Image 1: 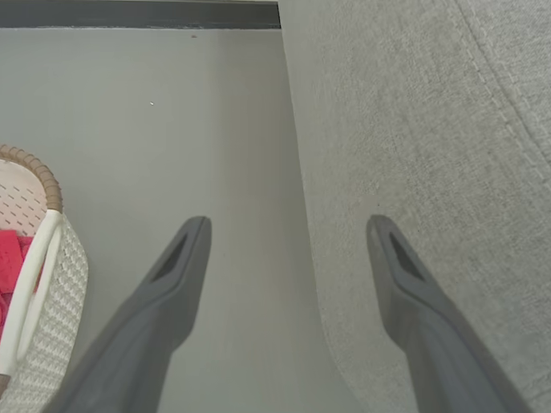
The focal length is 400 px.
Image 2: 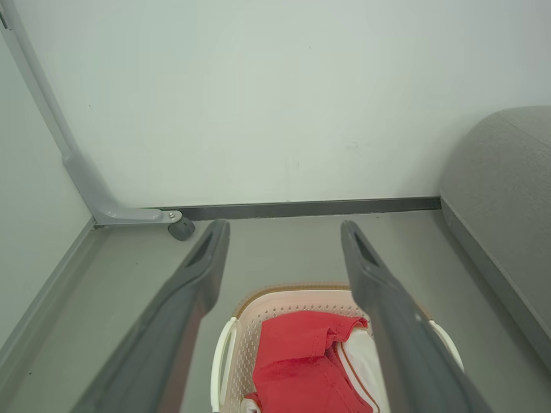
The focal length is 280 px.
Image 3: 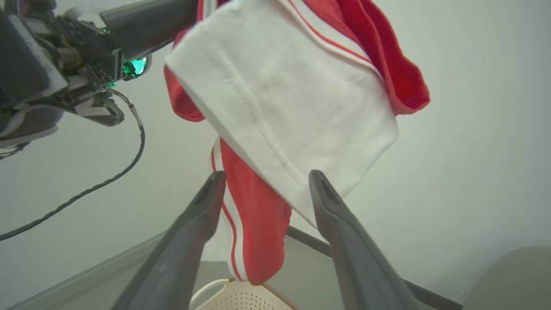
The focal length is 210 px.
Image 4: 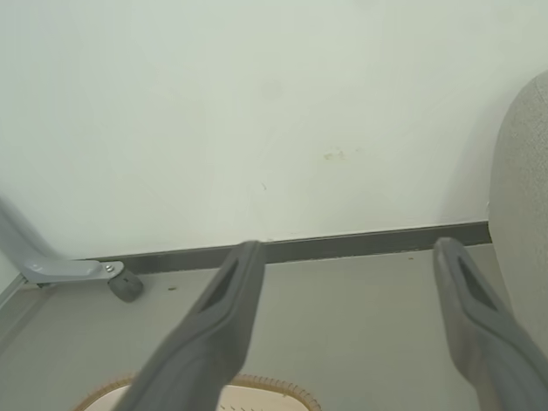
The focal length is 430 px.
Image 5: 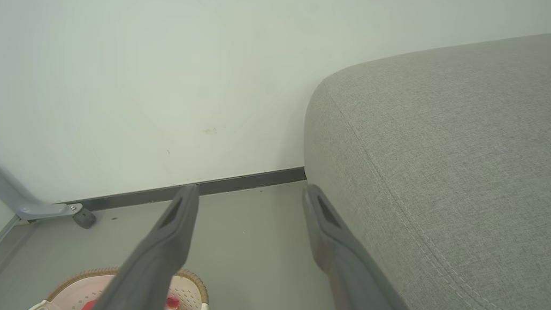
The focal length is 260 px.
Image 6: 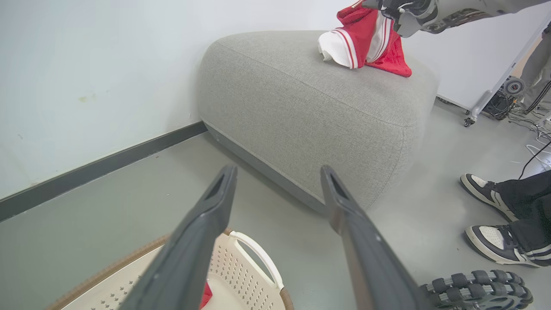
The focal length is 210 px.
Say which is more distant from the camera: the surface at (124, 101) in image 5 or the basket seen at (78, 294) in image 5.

The surface at (124, 101) in image 5 is the more distant one.

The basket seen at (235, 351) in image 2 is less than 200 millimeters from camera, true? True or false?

False

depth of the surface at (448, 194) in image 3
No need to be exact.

Around 485 millimeters.

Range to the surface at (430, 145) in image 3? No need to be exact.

The depth is 482 millimeters.

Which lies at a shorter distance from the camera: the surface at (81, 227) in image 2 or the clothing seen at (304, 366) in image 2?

Should be the clothing seen at (304, 366) in image 2.

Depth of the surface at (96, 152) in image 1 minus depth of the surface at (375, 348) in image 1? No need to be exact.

287 millimeters more distance.

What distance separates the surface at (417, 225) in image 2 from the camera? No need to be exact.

Around 722 millimeters.

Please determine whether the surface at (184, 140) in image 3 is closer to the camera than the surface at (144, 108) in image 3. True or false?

False

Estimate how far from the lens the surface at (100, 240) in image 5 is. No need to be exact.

647 millimeters.

